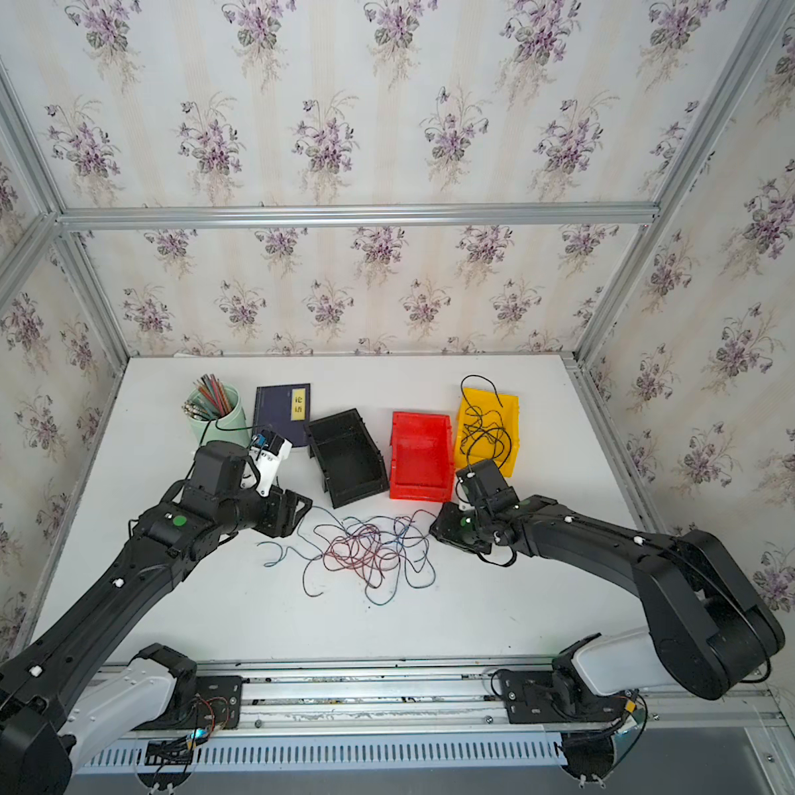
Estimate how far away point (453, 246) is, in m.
1.061
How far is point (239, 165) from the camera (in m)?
0.921
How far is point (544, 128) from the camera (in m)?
0.880
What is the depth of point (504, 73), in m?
0.817
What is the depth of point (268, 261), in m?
1.080
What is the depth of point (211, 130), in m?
0.874
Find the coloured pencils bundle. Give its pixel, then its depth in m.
(209, 398), 0.978 m
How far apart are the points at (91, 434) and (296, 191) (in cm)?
71.8
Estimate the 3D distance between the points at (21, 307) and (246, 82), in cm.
56.7
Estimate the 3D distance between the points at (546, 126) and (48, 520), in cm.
120.5
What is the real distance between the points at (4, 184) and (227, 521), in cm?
71.2
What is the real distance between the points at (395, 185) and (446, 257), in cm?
20.5
